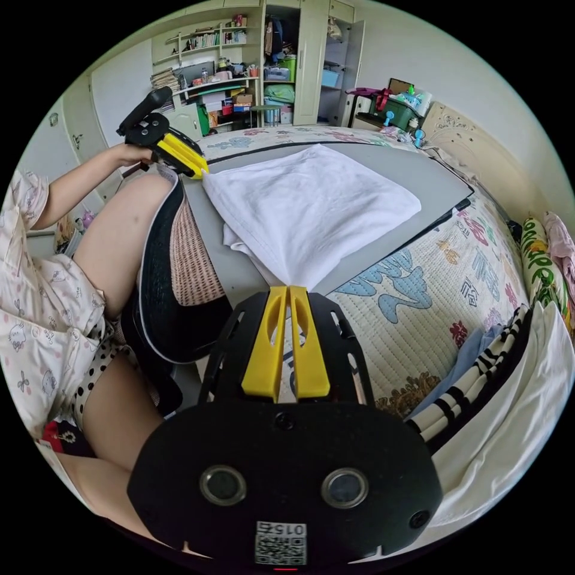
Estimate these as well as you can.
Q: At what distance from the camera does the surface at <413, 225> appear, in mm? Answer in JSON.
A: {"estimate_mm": 275}
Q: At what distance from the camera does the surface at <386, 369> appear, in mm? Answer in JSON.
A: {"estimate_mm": 180}
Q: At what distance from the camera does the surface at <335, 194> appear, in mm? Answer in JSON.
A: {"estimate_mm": 285}
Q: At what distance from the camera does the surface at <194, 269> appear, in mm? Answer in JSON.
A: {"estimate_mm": 228}
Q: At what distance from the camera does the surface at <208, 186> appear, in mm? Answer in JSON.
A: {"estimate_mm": 292}
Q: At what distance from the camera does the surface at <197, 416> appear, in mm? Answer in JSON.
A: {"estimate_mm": 43}
